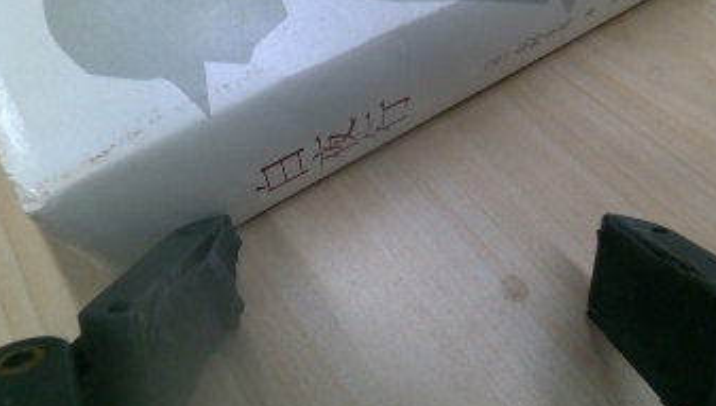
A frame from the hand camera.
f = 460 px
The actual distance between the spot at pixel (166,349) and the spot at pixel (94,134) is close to 35 mm.
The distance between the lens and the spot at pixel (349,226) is 113 mm.
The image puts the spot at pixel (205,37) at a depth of 82 mm.
